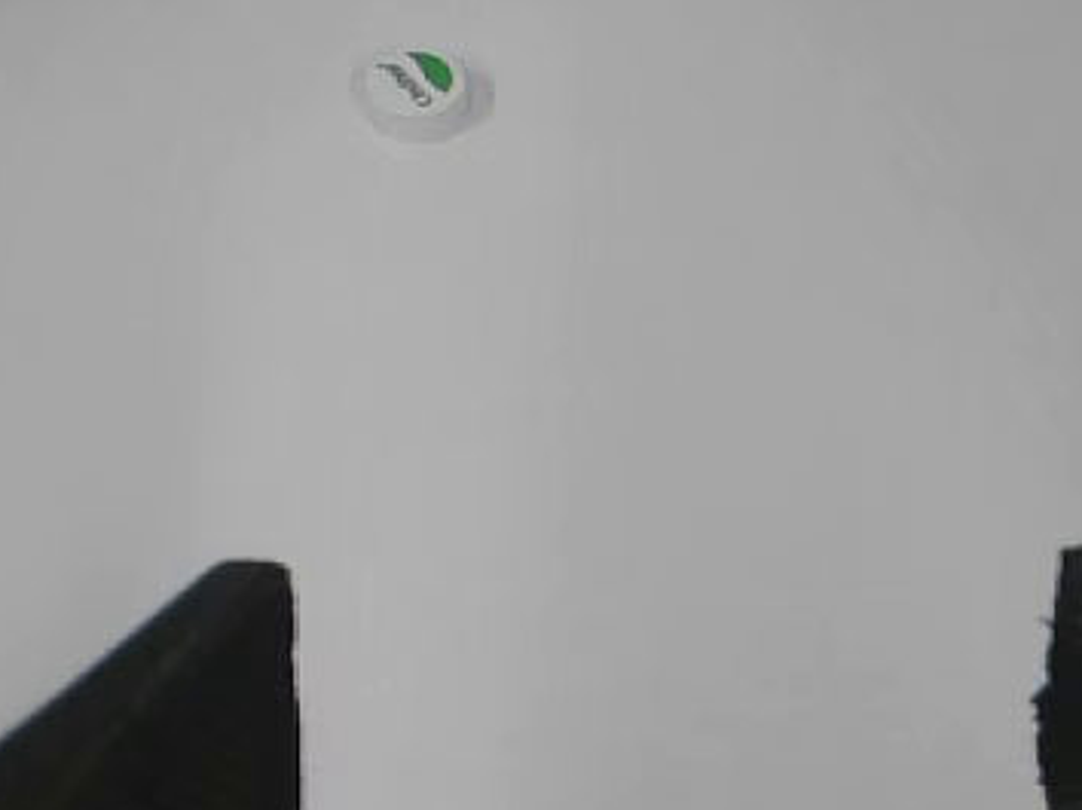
Depth to the white cap, please. Give it in m. A rough figure will do. Return JSON.
Answer: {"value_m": 0.46}
To grasp the white cap, what opening width is needed in m? A rough figure will do. Return JSON.
Answer: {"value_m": 0.04}
